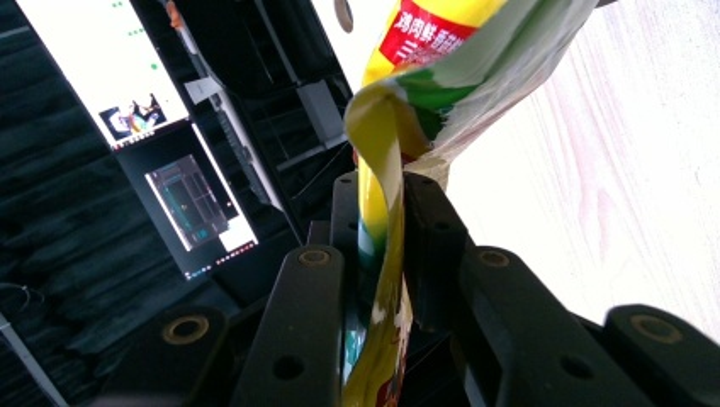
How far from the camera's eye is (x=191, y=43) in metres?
1.12

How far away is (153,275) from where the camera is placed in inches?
79.61

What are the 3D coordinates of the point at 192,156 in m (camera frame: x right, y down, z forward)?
(-0.735, -0.206, 1.617)

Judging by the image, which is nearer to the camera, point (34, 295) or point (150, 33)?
point (150, 33)

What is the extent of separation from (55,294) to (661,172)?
2.49 m

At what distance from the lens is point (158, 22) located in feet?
5.04

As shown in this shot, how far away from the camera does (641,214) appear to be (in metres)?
0.25

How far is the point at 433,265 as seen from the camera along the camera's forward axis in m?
0.08

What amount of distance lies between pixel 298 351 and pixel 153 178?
1.77 m

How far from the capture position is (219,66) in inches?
44.01

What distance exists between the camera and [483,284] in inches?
2.65

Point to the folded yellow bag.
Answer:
(425, 51)

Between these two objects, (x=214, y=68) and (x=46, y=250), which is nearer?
(x=214, y=68)

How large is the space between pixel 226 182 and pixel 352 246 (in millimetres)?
1700

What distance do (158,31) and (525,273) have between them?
1.87m

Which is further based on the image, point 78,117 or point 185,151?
point 78,117

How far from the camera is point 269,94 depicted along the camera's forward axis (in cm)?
121.2

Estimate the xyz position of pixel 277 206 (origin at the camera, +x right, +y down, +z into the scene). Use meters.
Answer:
(-0.307, 0.009, 1.377)
